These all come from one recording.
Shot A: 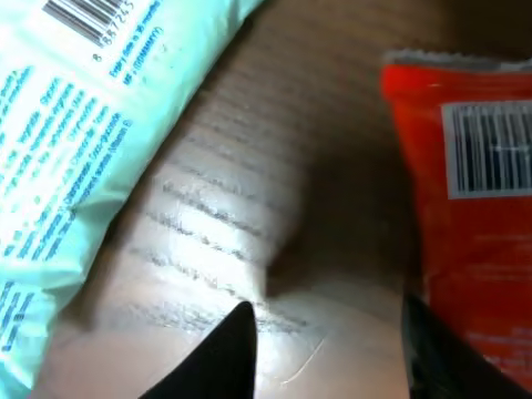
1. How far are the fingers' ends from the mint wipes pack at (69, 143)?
7.3 centimetres
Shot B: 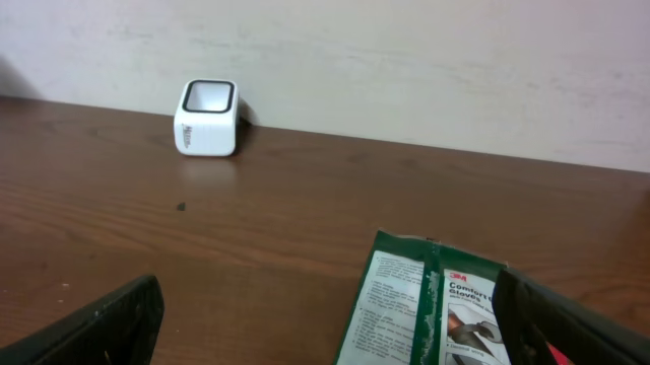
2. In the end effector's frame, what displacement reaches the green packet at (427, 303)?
right by 8.9 centimetres / down by 14.2 centimetres / forward by 14.2 centimetres
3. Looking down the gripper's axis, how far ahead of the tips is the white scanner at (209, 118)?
39.3 centimetres
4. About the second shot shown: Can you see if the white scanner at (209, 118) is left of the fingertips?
yes
